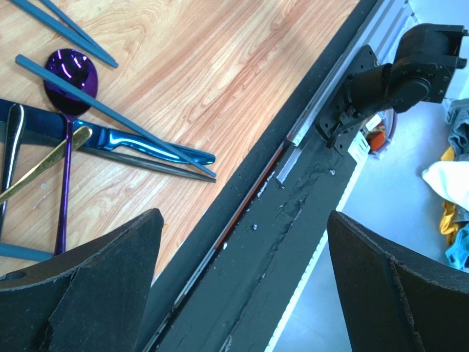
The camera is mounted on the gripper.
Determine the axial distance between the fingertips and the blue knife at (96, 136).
114 mm
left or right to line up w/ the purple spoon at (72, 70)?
Left
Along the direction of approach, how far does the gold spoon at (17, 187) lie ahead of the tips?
59 mm
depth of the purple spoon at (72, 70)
249 mm
